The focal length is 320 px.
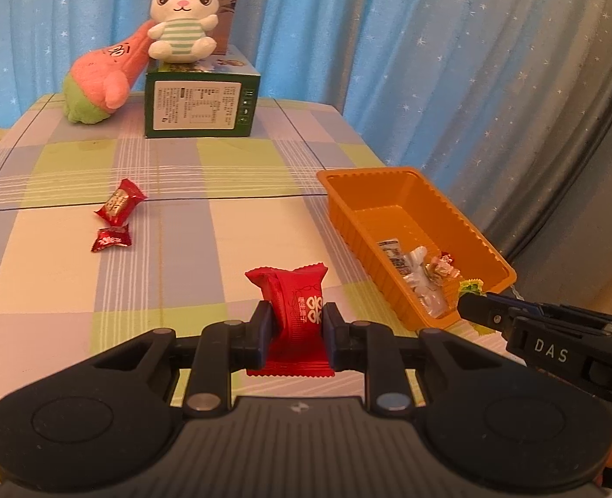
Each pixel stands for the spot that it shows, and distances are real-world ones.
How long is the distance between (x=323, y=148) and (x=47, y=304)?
0.559 meters

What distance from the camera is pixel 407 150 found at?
38.62 inches

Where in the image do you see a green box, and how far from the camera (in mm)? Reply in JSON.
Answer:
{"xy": [201, 103], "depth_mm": 507}

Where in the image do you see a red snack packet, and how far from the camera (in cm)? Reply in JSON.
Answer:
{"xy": [297, 303], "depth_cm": 15.2}

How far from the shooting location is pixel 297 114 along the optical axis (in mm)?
740

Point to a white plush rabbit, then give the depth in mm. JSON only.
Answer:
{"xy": [182, 20], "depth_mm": 417}

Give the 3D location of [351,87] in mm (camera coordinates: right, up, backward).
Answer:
(134, 464, -851)

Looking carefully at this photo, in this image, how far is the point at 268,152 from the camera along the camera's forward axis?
576 mm

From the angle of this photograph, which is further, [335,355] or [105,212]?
[105,212]

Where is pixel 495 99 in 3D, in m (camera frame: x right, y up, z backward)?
(0.640, 0.486, -0.869)

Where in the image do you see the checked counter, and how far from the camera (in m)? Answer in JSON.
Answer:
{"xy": [203, 225], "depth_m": 0.414}

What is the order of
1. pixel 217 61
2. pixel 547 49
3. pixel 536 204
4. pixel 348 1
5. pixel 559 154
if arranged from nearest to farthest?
pixel 217 61 → pixel 348 1 → pixel 547 49 → pixel 559 154 → pixel 536 204

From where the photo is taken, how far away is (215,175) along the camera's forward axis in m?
0.487

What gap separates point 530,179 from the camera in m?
1.104

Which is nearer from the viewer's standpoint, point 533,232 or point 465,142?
point 465,142

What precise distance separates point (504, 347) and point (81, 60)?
878 mm

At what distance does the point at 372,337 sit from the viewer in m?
0.098

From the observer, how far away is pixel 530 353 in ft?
0.434

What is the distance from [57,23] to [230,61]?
649mm

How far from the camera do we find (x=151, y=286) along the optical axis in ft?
1.084

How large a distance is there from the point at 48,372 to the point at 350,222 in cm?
38.3
